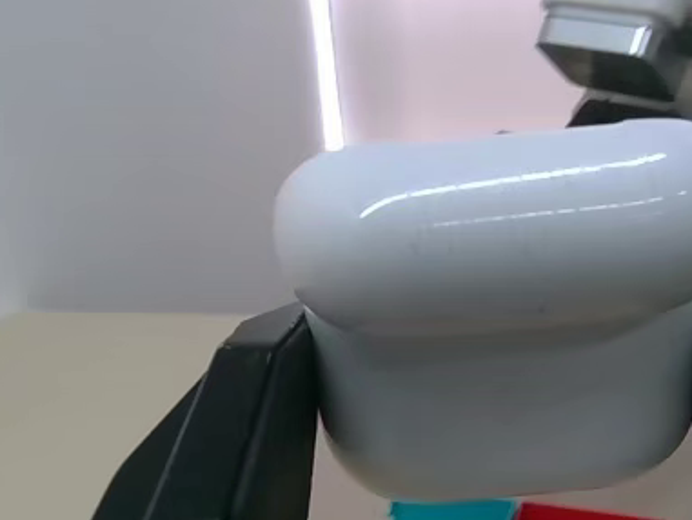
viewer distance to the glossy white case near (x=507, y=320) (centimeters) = 7.8
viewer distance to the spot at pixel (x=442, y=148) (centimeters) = 8.1
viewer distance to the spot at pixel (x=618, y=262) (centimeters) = 7.3
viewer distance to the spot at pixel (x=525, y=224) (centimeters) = 7.4
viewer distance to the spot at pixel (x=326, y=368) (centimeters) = 9.2
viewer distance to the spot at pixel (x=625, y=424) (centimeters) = 8.5
